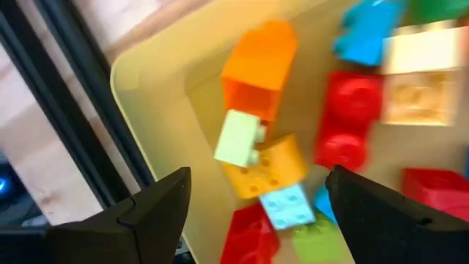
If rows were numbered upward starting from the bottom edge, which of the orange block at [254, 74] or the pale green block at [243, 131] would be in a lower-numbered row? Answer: The pale green block.
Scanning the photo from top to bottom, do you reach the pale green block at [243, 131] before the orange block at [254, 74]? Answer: No.
